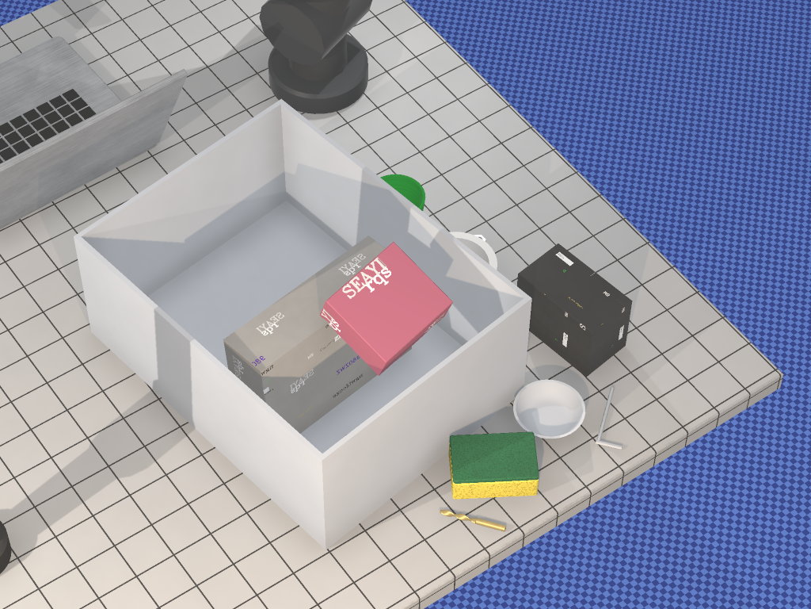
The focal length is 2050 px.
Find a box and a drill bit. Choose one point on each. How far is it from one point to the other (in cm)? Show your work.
Box: pixel (575, 309), depth ≈ 226.7 cm
Drill bit: pixel (475, 520), depth ≈ 218.9 cm
Difference in the image plane ≈ 25.2 cm
Depth difference = 226.7 - 218.9 = 7.8 cm
Distance = √(difference in the image plane² + depth difference²) = √(25.2² + 7.8²) = 26.4 cm
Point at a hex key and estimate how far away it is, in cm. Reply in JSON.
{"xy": [603, 422], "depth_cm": 227.1}
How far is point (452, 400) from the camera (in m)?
2.176
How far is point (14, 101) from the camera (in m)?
2.556
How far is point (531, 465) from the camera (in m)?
2.195
